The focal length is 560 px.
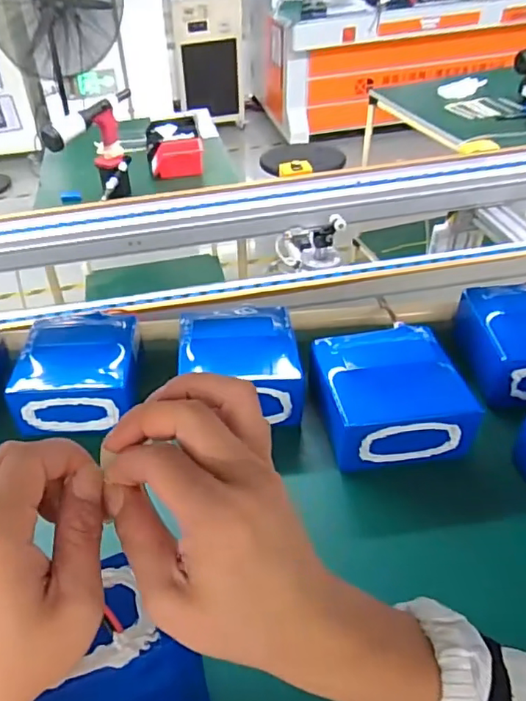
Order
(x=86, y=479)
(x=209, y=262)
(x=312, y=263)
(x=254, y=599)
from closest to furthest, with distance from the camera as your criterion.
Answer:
(x=254, y=599) < (x=86, y=479) < (x=312, y=263) < (x=209, y=262)

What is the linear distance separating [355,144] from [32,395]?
1.860 m

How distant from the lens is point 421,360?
24.47 inches

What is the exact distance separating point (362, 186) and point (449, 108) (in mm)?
521

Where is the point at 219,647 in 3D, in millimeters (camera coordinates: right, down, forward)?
(-19, 125, 225)

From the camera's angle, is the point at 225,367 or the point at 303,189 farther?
the point at 303,189

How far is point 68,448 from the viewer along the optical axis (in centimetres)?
24.5

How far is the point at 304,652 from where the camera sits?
23.5cm

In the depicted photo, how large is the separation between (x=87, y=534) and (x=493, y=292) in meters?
0.588

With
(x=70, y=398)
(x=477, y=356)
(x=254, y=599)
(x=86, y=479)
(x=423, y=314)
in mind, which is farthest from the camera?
(x=423, y=314)

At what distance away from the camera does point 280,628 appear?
22.7cm

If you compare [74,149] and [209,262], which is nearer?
[74,149]

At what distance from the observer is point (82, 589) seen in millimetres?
219

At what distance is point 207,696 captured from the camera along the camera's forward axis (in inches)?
16.49

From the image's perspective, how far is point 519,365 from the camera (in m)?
0.640

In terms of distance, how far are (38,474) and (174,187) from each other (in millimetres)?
1492

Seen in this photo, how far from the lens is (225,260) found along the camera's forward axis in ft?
7.572

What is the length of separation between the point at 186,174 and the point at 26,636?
1482mm

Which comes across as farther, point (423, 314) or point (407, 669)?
point (423, 314)

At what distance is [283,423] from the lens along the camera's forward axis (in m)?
0.635

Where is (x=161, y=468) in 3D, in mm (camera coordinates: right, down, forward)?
(-43, 50, 229)

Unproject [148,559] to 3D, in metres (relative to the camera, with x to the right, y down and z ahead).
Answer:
(-0.050, 0.091, 0.231)

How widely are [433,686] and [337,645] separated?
49 millimetres
